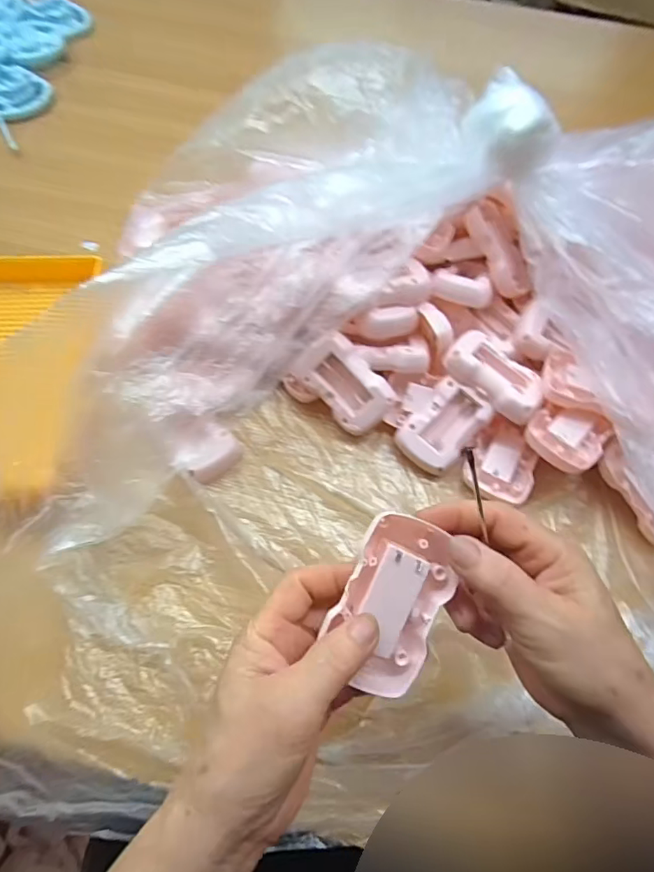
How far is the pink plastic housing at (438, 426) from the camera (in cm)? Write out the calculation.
Edges: (474, 392), (412, 462)
Real size ≈ 7.9 cm
Size in the image = sqrt((474 - 412)^2 + (462 - 392)^2) = 94 px
Focal length ≈ 500 px
Distance from the camera = focal length * real size / size in the image = 500 * 7.9 / 94 = 42.0 cm
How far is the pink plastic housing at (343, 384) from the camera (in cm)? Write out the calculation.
Edges: (321, 360), (380, 422)
Real size ≈ 7.3 cm
Size in the image = sqrt((380 - 321)^2 + (422 - 360)^2) = 86 px
Distance from the camera = focal length * real size / size in the image = 500 * 7.3 / 86 = 42.4 cm
